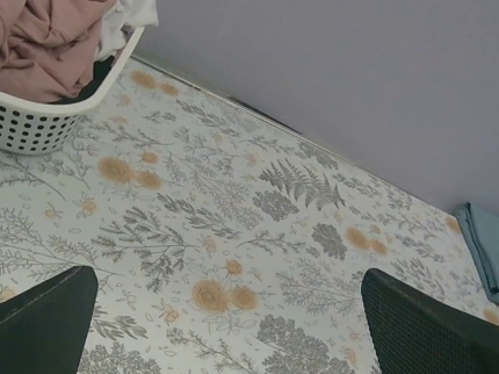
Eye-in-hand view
(1) How far is the floral cloth located at (230, 237) from my fingertips?
Options: 391 mm | 655 mm
Solution: 391 mm
(2) Distance from the end of the fingers to the pink cloth located at (11, 11), please.
Options: 364 mm | 196 mm
Solution: 364 mm
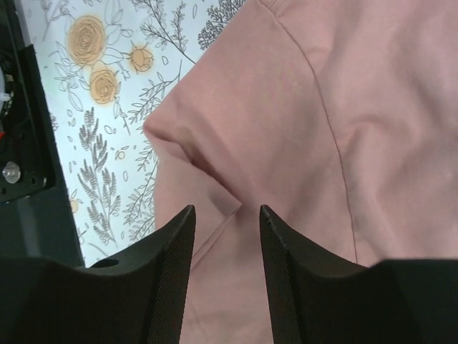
(3) How far is the pink cloth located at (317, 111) from my fingertips?
Options: 46 mm | 269 mm | 149 mm | 83 mm
Solution: 83 mm
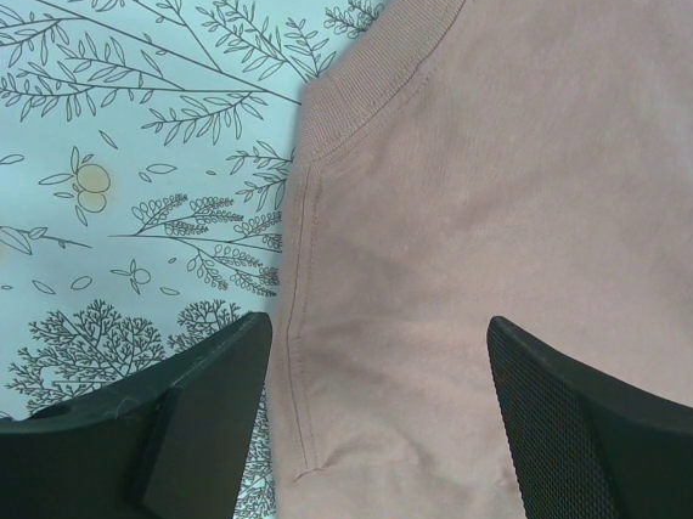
(4) How far is the pink cloth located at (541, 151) from my fingertips?
Options: 102 mm | 178 mm
Solution: 102 mm
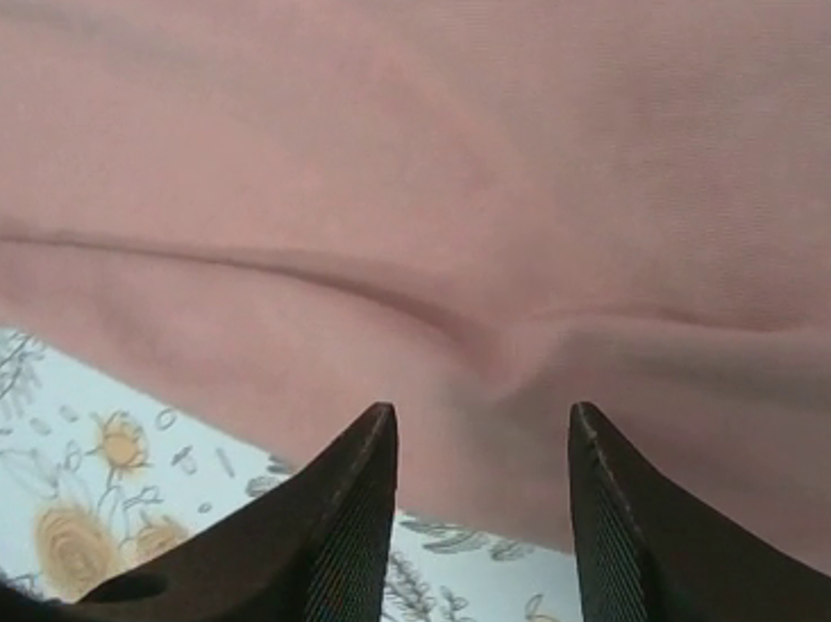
(5) How far is the floral cloth located at (30, 468) from my fingertips?
Options: 92 mm | 411 mm | 195 mm | 868 mm
Solution: 195 mm
